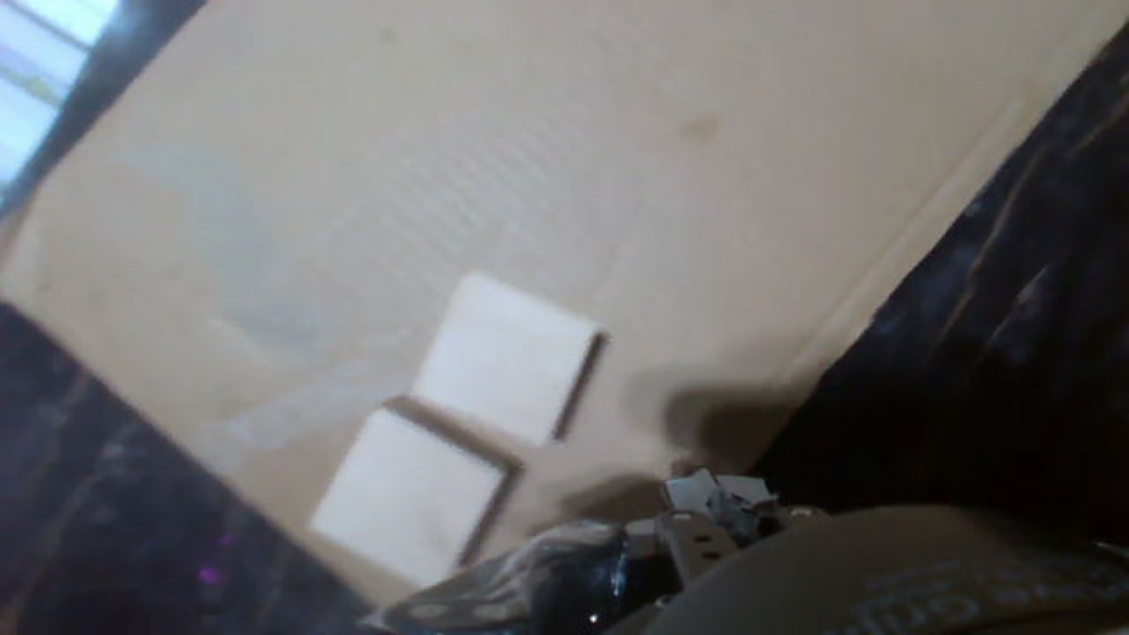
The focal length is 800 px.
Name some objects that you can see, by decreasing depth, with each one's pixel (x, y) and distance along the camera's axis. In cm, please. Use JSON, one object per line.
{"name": "brown cardboard sheet", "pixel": [261, 246], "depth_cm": 32.9}
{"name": "white square block", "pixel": [510, 360], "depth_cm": 28.1}
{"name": "white square block", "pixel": [403, 498], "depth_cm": 27.7}

